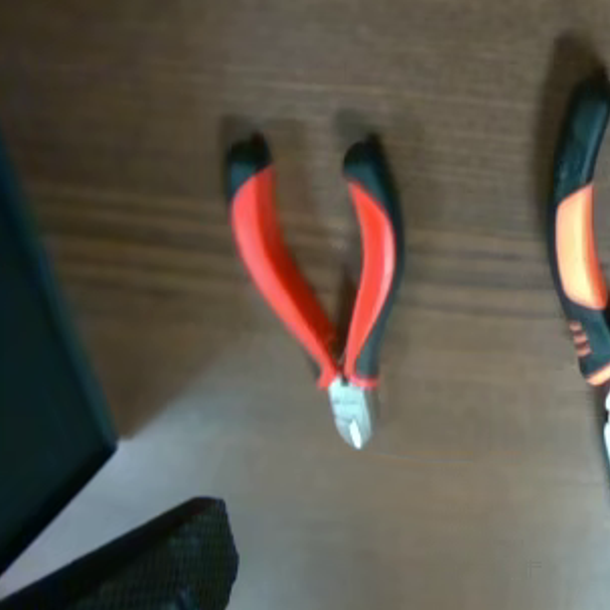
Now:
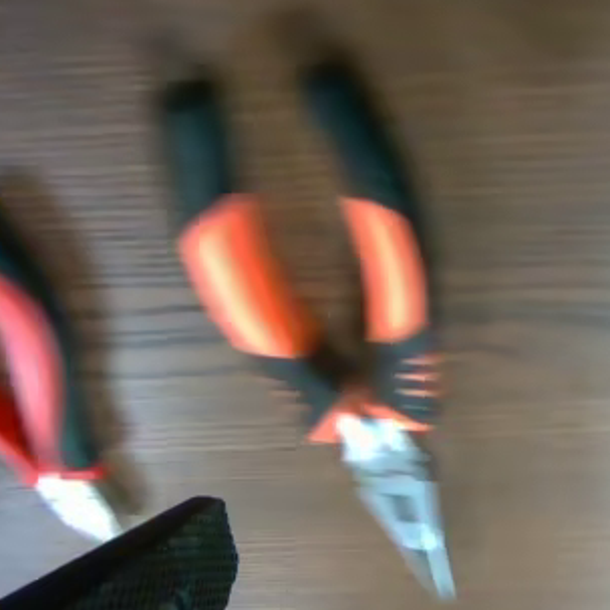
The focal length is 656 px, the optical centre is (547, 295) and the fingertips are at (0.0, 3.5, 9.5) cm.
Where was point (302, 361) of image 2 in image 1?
[606, 314]
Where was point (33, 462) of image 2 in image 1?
[336, 365]
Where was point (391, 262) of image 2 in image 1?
out of view
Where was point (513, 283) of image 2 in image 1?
out of view
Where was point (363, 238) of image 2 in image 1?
out of view
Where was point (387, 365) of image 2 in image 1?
out of view
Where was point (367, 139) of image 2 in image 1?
out of view
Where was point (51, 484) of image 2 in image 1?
[340, 387]
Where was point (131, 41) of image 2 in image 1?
[550, 40]
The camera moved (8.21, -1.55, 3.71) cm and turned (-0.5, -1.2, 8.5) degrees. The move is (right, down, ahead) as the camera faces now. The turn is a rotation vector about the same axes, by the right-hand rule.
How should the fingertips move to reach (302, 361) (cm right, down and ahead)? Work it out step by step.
In image 1: (606, 314)
Lens distortion: small
Without the rotation = (606, 314) rotated by (0.5, 1.2, -8.5) degrees = (622, 298)
Parallax in x = 622 − 302 = 320 px
Pixels from centre = 622 − 547 = 75 px
Depth = (focal length × move right − pixels from centre × move ahead) ÷ parallax = (656 × 8.21 − 75 × 3.71) ÷ 320 = (5385.76 − 278.25) ÷ 320 = 5107.51 ÷ 320 = 16.0 cm
Right of the camera = (x − centre x) × depth ÷ focal length = (302 − 547) × 16.0 ÷ 656 = -6.0 cm
Down from the camera = (y − centre y) × depth ÷ focal length = (361 − 295) × 16.0 ÷ 656 = 1.6 cm
Offset = (right, down, depth) − fingertips = (-6.0, 1.6, 16.0) − (0.0, 3.5, 9.5) = (-6.0, -1.9, 6.5) cm
Between the fingers? no
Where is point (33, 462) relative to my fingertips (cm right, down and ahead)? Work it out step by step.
In image 1: (336, 365)
Lens distortion: small
Without the rotation = (336, 365) rotated by (0.5, 1.2, -8.5) degrees = (363, 388)
Parallax in x = 363 − 33 = 330 px
Pixels from centre = 363 − 547 = -184 px
Depth = (focal length × move right − pixels from centre × move ahead) ÷ parallax = (656 × 8.21 − (-184) × 3.71) ÷ 330 = (5385.76 − (-682.64)) ÷ 330 = 6068.4 ÷ 330 = 18.4 cm
Right of the camera ≈ -14.6 cm
Down from the camera ≈ 4.7 cm
Offset = (right, down, depth) − fingertips = (-14.6, 4.7, 18.4) − (0.0, 3.5, 9.5) = (-14.6, 1.2, 8.9) cm
Between the fingers? no
